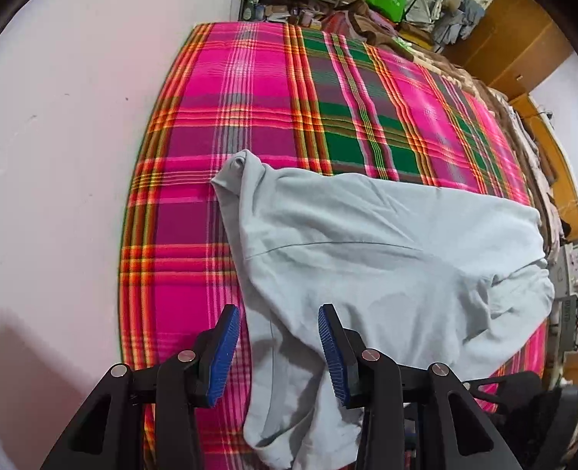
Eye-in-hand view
What is the distance between the camera and the point at <103, 227> in mm?

Approximately 137 millimeters.

how far the point at <250, 79> from the point at <128, 140>
I need it in mm.

Approximately 140 millimeters.

Distance of the point at <419, 166> relative to the point at <400, 297> in mm?

Approximately 149 millimeters.

Where along the depth axis is the point at <250, 79>, counting from the camera in mm?

Approximately 215 millimeters.

Please report the distance between the lens and the point at <161, 85>. I need it in mm.

Approximately 193 millimeters.

